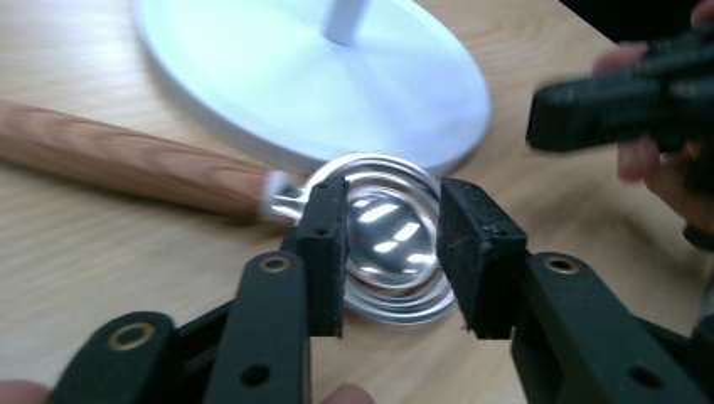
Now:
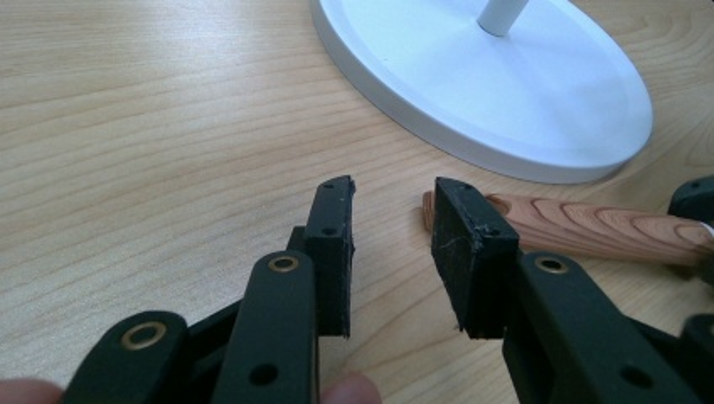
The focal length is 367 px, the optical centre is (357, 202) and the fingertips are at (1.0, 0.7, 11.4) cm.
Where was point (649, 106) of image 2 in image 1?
[487, 105]
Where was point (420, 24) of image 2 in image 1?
[258, 36]
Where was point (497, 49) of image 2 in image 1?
[340, 58]
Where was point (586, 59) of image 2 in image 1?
[433, 63]
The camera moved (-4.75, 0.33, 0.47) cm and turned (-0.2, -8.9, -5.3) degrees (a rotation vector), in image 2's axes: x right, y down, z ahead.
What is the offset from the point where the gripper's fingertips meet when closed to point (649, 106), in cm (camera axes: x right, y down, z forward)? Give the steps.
Match in image 1: (487, 105)
Lens distortion: small
With the camera's turn undone = (487, 105) rotated by (0.2, 8.9, 5.3) degrees = (565, 113)
Shift in x = 565 - 649 = -84 px
Pixels from centre = 565 - 357 = 208 px
Depth = (focal length * move right - pixels from centre * move ahead) / shift = (367 * (-4.75) - 208 * 0.47) / (-84) = (-1743.25 - 97.76) / (-84) = -1841.01 / (-84) = 21.9 cm
Right of the camera: about 17.6 cm
Down from the camera: about -5.8 cm
From the fingertips = (right, down, depth) - fingertips = (17.6, -5.8, 21.9) - (1.0, 0.7, 11.4) = (16.6, -6.5, 10.5) cm
Is that point where the fingertips would close? no
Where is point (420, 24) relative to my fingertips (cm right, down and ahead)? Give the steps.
Match in image 1: (258, 36)
Lens distortion: small
With the camera's turn undone = (258, 36) rotated by (0.2, 8.9, 5.3) degrees = (332, 33)
Shift in x = 332 - 420 = -88 px
Pixels from centre = 332 - 357 = -25 px
Depth = (focal length * move right - pixels from centre * move ahead) / shift = (367 * (-4.75) - (-25) * 0.47) / (-88) = (-1743.25 - (-11.75)) / (-88) = -1731.5 / (-88) = 19.7 cm
Right of the camera = (x - centre x) * depth / focal length = (420 - 357) * 19.7 / 367 = 3.4 cm
Down from the camera = (y - centre y) * depth / focal length = (24 - 202) * 19.7 / 367 = -9.6 cm
From the fingertips = (right, down, depth) - fingertips = (3.4, -9.6, 19.7) - (1.0, 0.7, 11.4) = (2.4, -10.3, 8.3) cm
Is that point where the fingertips would close? no
